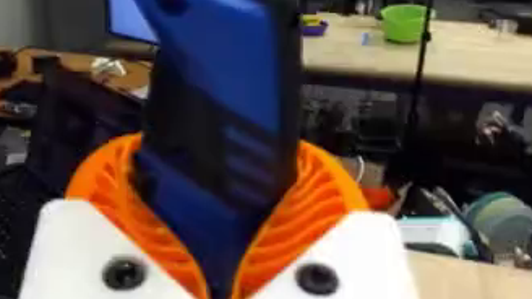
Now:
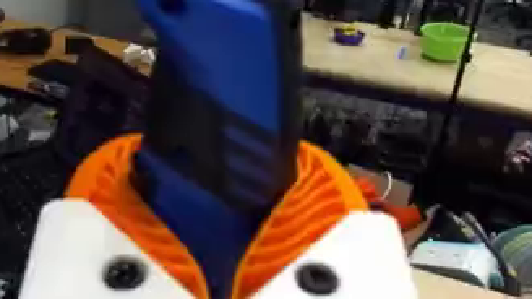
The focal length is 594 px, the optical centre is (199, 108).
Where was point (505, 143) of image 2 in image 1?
[474, 116]
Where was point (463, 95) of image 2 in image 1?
[428, 73]
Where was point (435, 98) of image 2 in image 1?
[402, 79]
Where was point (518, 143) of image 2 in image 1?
[487, 115]
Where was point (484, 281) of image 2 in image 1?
[457, 252]
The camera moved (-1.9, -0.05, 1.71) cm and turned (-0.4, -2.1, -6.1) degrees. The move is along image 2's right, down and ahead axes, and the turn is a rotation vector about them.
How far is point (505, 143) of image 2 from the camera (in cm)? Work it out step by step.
Match in image 1: (474, 116)
Lens distortion: small
With the camera's turn undone = (474, 116) rotated by (0.4, 2.1, 6.1) degrees = (499, 143)
Parallax in x = 499 - 505 = -6 px, too small to triangulate
Depth ~ 239.0 cm
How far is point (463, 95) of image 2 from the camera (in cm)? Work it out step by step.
Match in image 1: (428, 73)
Lens distortion: small
With the camera's turn undone = (428, 73) rotated by (0.4, 2.1, 6.1) degrees = (456, 94)
Parallax in x = 456 - 463 = -7 px, too small to triangulate
Depth ~ 207.8 cm
